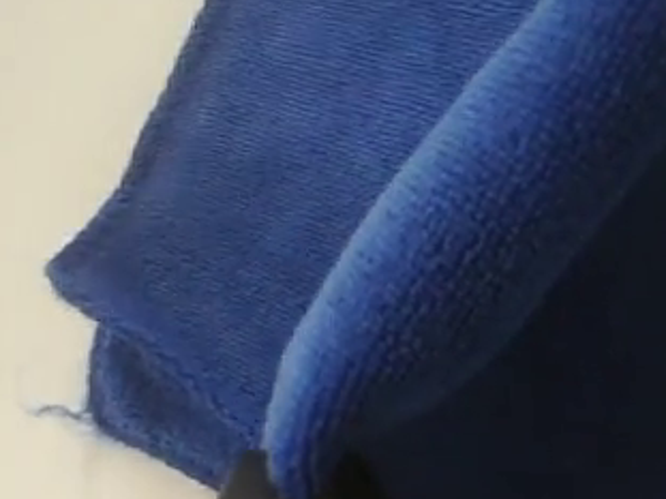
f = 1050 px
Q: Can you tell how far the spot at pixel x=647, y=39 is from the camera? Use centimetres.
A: 11.7 centimetres.
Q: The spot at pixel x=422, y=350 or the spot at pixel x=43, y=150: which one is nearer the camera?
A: The spot at pixel x=422, y=350.
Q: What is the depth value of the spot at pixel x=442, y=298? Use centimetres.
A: 11.1 centimetres.
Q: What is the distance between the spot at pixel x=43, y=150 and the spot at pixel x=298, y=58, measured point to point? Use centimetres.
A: 7.3 centimetres.
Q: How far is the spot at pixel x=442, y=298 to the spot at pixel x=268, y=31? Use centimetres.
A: 12.5 centimetres.
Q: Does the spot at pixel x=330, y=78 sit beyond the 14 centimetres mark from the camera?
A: Yep.
